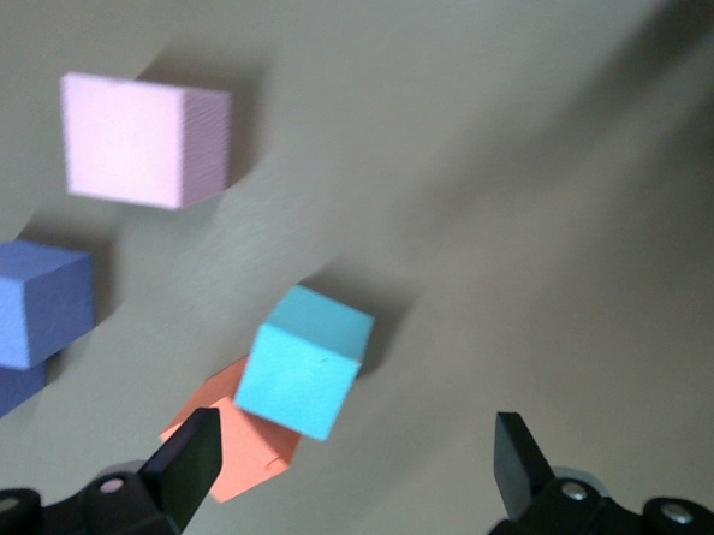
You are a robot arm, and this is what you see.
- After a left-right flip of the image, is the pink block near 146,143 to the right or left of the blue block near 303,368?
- Right
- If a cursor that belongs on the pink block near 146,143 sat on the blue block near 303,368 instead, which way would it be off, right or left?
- Right
